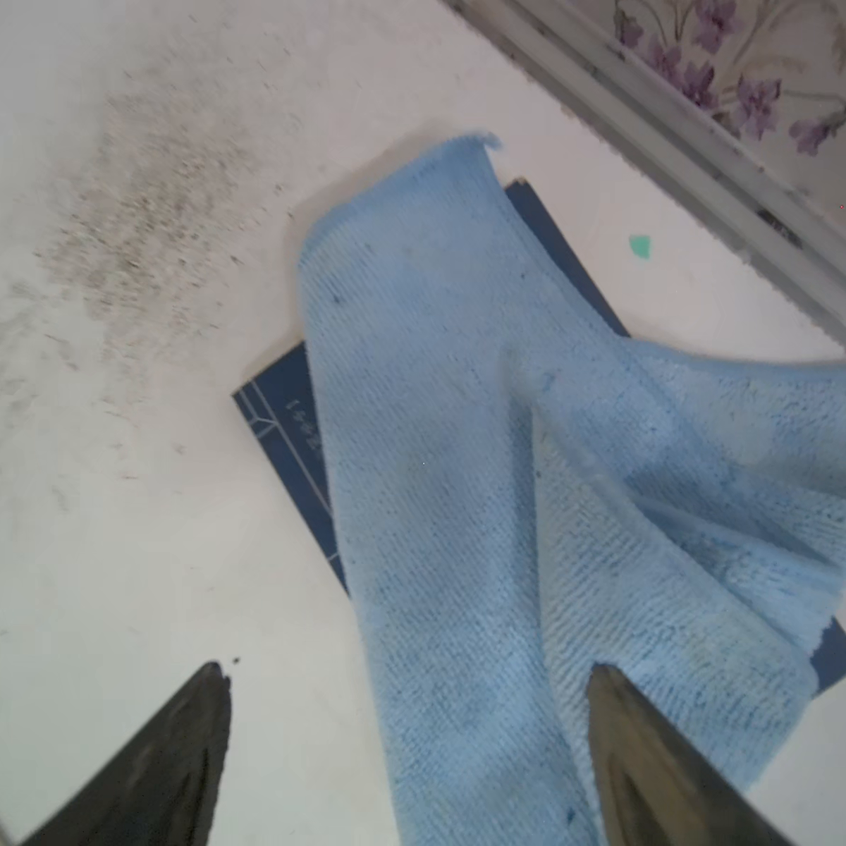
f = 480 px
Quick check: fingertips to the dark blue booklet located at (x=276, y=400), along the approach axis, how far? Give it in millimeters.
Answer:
100 millimeters
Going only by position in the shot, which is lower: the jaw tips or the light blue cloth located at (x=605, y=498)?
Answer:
the jaw tips
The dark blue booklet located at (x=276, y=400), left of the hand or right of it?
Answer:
left
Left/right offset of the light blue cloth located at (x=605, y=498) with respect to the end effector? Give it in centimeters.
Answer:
right 6.1 centimeters
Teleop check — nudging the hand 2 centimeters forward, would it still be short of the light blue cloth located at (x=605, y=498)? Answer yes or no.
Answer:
yes
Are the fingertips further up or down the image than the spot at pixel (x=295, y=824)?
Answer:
up
